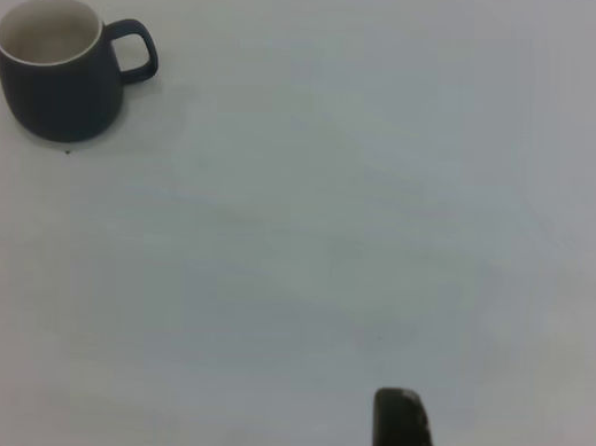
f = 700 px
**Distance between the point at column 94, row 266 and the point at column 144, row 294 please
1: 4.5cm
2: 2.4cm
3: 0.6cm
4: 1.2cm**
1

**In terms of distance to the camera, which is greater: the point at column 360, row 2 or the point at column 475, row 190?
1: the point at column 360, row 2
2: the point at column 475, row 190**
1

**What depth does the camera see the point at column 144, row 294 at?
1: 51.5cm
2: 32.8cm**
1

